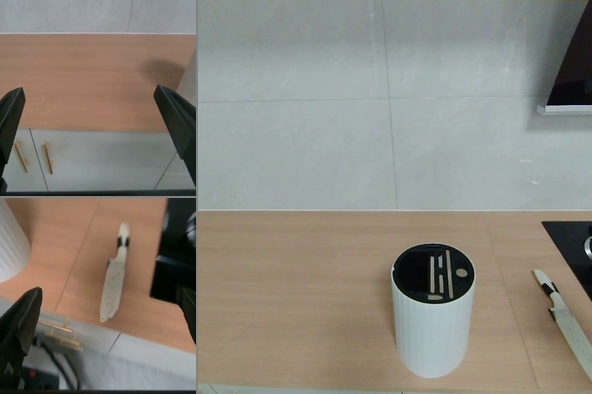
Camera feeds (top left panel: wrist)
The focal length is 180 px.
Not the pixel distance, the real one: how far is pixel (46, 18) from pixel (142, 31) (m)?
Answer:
Around 0.463 metres.
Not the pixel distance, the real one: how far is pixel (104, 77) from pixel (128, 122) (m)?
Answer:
Around 0.195 metres.
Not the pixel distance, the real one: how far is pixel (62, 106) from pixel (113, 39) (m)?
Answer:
Around 0.496 metres.
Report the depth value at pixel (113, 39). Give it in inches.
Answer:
Around 32.2 inches.
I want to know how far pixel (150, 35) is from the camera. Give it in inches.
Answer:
Around 34.5 inches.
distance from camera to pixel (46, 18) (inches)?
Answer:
Around 31.7 inches.
